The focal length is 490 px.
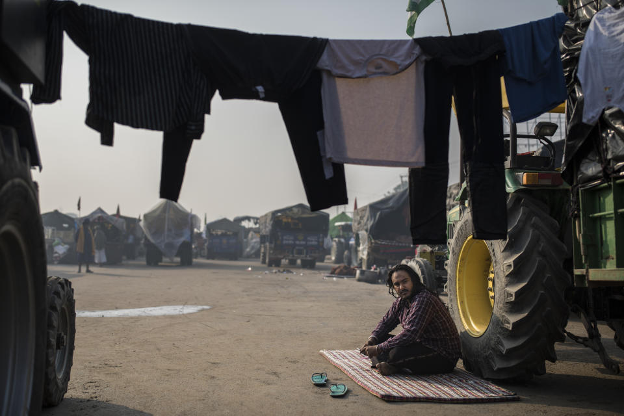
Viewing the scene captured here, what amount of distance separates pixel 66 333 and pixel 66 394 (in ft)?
1.67

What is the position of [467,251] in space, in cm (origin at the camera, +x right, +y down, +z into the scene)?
(175, 49, 555)

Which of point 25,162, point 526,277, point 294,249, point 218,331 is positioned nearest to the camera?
point 25,162

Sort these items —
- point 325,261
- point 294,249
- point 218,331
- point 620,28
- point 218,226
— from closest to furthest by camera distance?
point 620,28
point 218,331
point 294,249
point 325,261
point 218,226

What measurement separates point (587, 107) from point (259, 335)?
5.04 m

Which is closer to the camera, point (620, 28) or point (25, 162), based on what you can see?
point (25, 162)

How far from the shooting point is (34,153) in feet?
8.16

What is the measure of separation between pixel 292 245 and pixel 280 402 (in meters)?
20.4

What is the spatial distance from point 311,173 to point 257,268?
2012 cm

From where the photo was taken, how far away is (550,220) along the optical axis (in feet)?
14.2

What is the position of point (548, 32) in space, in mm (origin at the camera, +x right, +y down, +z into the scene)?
(2105, -1561, 4391)

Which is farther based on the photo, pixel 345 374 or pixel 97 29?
pixel 345 374

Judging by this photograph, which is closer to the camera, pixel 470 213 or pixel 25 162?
pixel 25 162

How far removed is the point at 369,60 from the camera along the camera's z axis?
4.39 metres

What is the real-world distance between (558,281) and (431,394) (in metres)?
1.41

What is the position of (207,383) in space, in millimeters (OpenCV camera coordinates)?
(-962, 1615, 4543)

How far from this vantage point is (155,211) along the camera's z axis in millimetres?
25453

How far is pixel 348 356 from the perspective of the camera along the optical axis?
5535mm

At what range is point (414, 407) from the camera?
12.8 feet

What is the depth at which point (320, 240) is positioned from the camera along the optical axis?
24812mm

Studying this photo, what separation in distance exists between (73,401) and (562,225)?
4.54 m

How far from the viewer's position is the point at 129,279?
16188 millimetres

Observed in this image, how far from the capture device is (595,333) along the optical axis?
4152 mm
